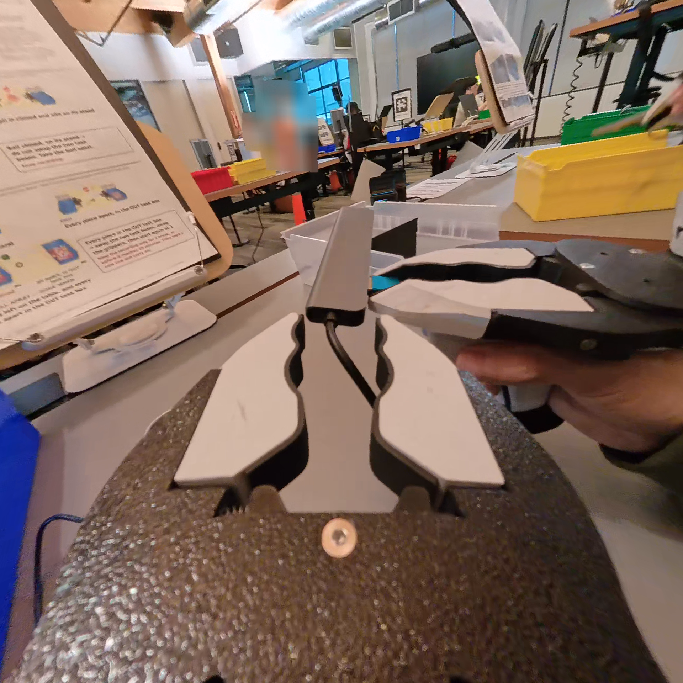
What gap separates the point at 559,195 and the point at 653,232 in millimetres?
156

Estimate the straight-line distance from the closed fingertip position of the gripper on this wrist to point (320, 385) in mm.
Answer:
198

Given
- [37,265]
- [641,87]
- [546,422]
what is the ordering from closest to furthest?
[546,422], [37,265], [641,87]

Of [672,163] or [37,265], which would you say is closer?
[37,265]

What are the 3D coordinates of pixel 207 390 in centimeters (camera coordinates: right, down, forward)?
(-3.9, 1.4, 8.4)

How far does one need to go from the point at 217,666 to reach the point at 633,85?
10.204 feet

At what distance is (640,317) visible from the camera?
11.3 cm

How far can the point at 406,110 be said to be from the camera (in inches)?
149.02

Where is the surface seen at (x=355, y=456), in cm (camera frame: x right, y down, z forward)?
(1.2, 10.0, 25.0)

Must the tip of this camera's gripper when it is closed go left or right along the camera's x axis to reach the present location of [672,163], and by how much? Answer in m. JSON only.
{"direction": "right", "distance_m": 0.548}

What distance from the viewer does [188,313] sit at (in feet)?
1.767

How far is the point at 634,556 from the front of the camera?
16.7cm

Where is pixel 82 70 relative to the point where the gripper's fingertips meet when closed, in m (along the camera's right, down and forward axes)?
(-0.341, -0.348, 0.235)

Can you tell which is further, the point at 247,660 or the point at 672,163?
the point at 672,163

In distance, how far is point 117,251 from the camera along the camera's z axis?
369mm

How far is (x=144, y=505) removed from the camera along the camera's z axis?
0.187ft

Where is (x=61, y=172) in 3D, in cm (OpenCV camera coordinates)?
(-34.1, -20.5, 34.9)

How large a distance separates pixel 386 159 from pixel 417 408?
12.188ft

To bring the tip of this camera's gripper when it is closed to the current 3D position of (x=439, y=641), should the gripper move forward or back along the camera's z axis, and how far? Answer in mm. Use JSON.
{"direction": "back", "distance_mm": 104}

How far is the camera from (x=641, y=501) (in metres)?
0.188

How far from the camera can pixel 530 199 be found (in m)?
0.595

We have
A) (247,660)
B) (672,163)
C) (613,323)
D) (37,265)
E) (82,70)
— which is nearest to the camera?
(247,660)

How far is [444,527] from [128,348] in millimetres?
551

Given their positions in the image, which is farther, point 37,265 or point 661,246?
point 661,246

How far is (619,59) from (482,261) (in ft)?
25.106

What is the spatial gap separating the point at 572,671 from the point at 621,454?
18.3 centimetres

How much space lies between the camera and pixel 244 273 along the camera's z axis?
675mm
